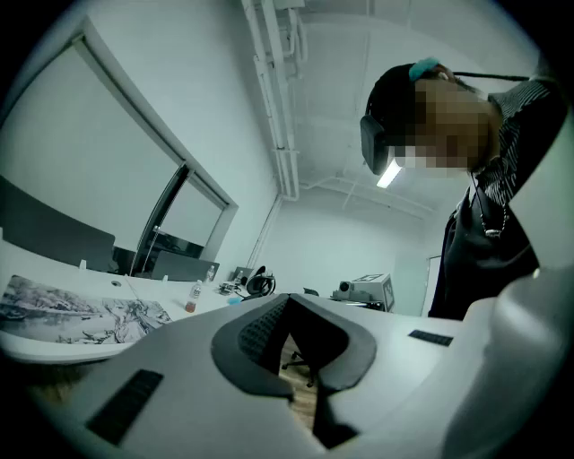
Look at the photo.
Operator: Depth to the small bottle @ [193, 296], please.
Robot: About 69.4 cm.
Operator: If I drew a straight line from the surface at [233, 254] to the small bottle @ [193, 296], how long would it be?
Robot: About 122.7 cm apart.
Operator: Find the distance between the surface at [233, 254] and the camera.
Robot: Roughly 190.4 cm.
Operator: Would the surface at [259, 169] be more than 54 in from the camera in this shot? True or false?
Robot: True.
